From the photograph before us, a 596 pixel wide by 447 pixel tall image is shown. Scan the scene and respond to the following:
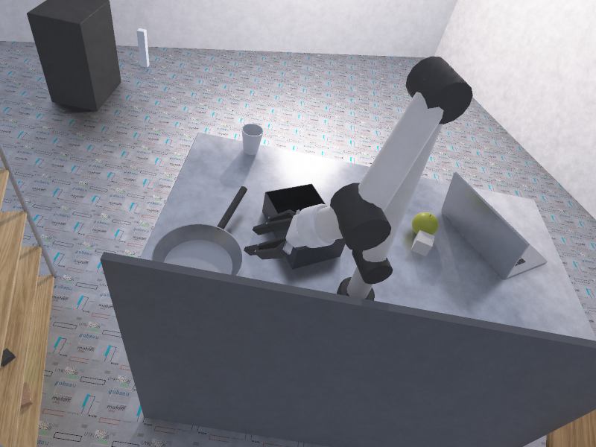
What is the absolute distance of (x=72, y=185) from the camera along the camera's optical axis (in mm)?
2348

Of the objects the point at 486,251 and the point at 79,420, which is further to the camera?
the point at 79,420

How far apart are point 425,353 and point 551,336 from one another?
0.944 feet

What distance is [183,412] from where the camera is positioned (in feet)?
4.984

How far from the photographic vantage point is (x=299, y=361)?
1.141m

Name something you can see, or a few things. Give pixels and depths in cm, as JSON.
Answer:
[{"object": "block", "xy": [422, 243], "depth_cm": 128.7}, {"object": "pan", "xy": [203, 245], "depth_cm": 118.8}, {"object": "laptop", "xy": [489, 231], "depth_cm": 127.3}, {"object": "cup", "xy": [252, 141], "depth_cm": 145.8}]

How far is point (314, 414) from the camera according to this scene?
1.414 metres

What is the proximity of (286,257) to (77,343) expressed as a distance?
3.693ft

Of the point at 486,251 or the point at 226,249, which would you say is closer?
the point at 226,249

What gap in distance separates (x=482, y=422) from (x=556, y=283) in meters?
0.508

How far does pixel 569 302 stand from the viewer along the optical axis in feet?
4.238

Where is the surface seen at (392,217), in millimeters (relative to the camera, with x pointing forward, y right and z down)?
(875, 201, -13)

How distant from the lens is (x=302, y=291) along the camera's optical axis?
0.918 metres

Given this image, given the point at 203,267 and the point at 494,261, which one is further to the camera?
the point at 494,261

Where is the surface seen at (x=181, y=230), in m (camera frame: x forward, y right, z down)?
(1.170, -0.330, 0.020)

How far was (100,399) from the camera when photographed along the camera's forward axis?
1620 mm

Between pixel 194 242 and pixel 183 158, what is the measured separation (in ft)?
5.320

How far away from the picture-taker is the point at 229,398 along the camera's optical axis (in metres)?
1.384
